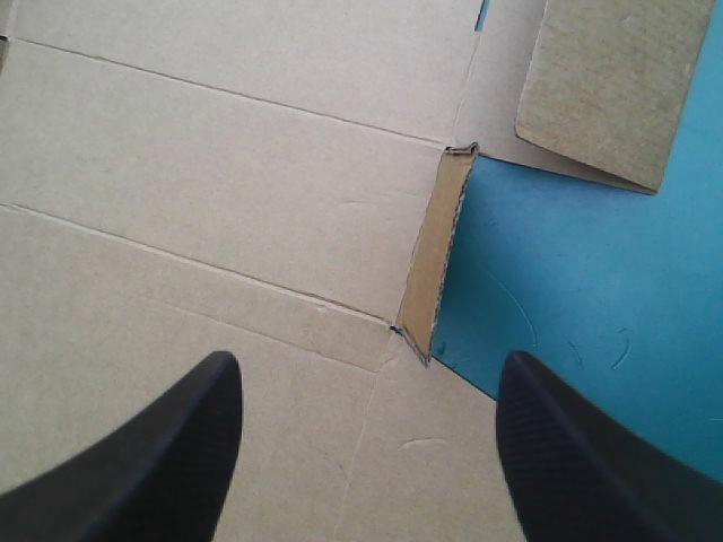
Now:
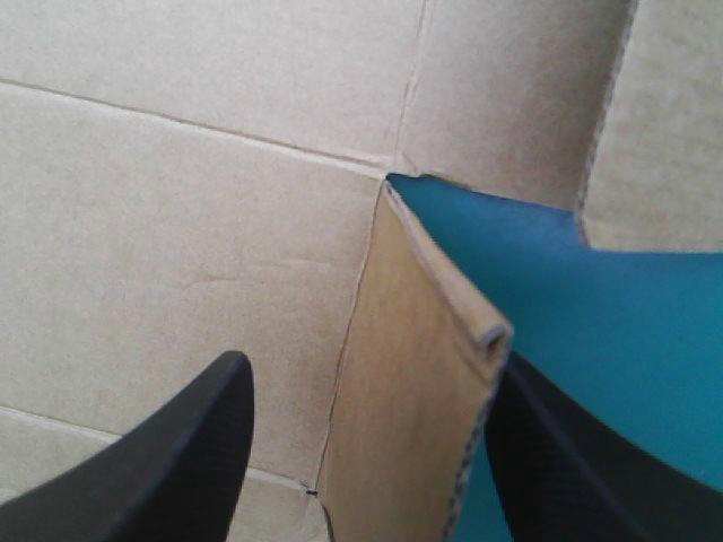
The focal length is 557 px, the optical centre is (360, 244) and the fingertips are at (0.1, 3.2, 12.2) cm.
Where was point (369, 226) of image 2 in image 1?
[435, 174]
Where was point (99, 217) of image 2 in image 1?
[296, 167]
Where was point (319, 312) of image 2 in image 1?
[405, 220]
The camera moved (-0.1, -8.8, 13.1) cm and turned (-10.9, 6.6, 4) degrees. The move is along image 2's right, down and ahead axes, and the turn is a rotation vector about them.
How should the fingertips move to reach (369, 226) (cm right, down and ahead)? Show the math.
Match in image 1: (435, 174)
Lens distortion: small
Corrected for the turn = (435, 174) rotated by (10.9, -6.6, -4) degrees = (363, 60)
Parallax in y = 60 - 226 = -166 px
Pixels from centre = 60 - 244 = -184 px
Depth = (focal length * move down - pixels from centre * move ahead) / parallax = (557 * (-8.8) - (-184) * 13.1) / (-166) = (-4901.6 - (-2410.4)) / (-166) = -2491.2 / (-166) = 15.0 cm
Right of the camera = (x - centre x) * depth / focal length = (369 - 360) * 15.0 / 557 = 0.2 cm
Down from the camera = (y - centre y) * depth / focal length = (226 - 244) * 15.0 / 557 = -0.5 cm
From the fingertips = (right, down, depth) - fingertips = (0.2, -0.5, 15.0) - (0.1, 3.2, 12.2) = (0.1, -3.7, 2.8) cm
If I closed now, would that point be between the fingertips? no
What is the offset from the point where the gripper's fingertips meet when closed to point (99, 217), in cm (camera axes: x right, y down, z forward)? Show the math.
Match in image 1: (296, 167)
Lens distortion: small
Corrected for the turn = (296, 167) rotated by (10.9, -6.6, -4) degrees = (216, 59)
Parallax in y = 59 - 217 = -158 px
Pixels from centre = 59 - 244 = -185 px
Depth = (focal length * move down - pixels from centre * move ahead) / parallax = (557 * (-8.8) - (-185) * 13.1) / (-158) = (-4901.6 - (-2423.5)) / (-158) = -2478.1 / (-158) = 15.7 cm
Right of the camera = (x - centre x) * depth / focal length = (99 - 360) * 15.7 / 557 = -7.4 cm
Down from the camera = (y - centre y) * depth / focal length = (217 - 244) * 15.7 / 557 = -0.8 cm
From the fingertips = (right, down, depth) - fingertips = (-7.4, -0.8, 15.7) - (0.1, 3.2, 12.2) = (-7.5, -4.0, 3.5) cm
If I closed now, would that point be between the fingertips? no
